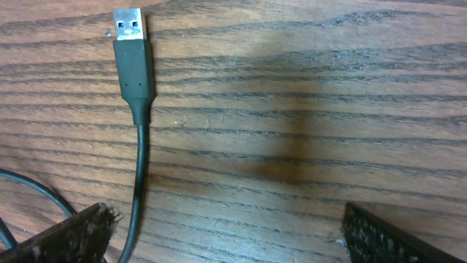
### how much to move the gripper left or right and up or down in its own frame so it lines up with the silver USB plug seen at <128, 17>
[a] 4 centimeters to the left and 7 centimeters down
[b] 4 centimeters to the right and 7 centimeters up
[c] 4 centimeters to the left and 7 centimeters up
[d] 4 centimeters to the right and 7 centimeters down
c

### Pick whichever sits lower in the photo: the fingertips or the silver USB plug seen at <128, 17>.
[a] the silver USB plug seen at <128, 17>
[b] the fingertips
b

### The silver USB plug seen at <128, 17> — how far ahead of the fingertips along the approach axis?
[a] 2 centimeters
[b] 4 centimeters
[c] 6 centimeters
b

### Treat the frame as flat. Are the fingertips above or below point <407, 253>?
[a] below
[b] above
b

